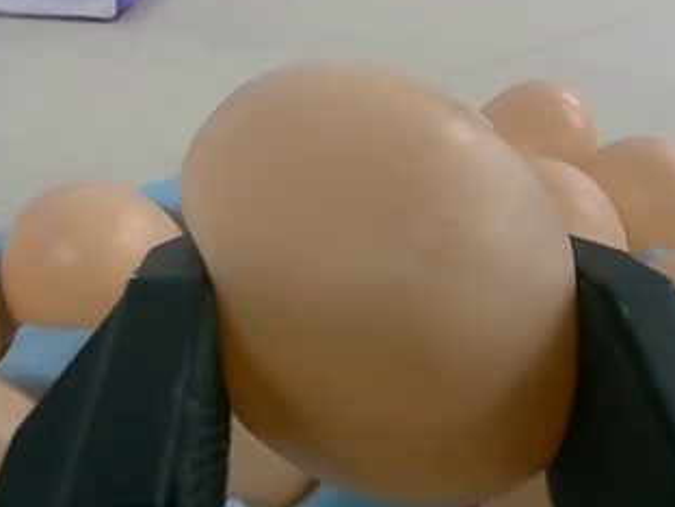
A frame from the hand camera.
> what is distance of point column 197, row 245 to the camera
8.7 cm, roughly.
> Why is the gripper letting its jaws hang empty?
The jaws aren't empty; they are on either side of a brown, egg-shaped object.
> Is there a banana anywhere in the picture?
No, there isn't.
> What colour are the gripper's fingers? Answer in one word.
Black
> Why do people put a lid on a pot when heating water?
A lid keeps the heat in, so the water boils sooner.
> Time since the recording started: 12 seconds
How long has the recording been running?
The recording has been running for 12 seconds.
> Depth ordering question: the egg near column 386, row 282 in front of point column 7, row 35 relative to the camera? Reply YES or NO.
YES
